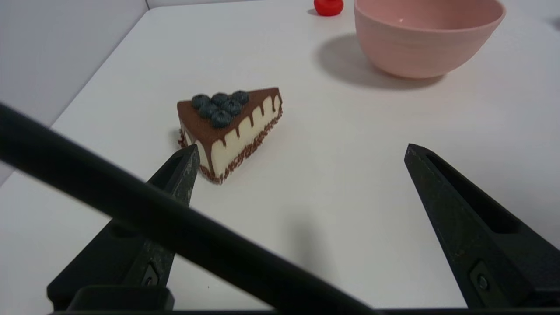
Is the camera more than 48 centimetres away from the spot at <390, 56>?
No.

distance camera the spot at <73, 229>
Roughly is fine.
Around 21 centimetres.

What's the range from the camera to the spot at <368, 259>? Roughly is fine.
Around 19 centimetres.

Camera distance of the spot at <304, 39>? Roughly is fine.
Around 42 centimetres.

